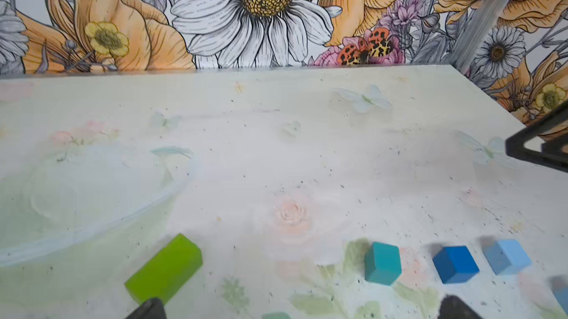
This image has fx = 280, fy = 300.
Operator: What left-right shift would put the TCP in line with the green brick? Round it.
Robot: left 12cm
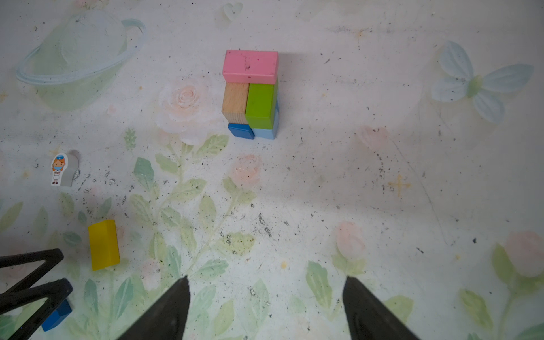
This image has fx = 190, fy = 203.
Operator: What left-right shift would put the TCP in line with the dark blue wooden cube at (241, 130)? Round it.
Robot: left 3cm
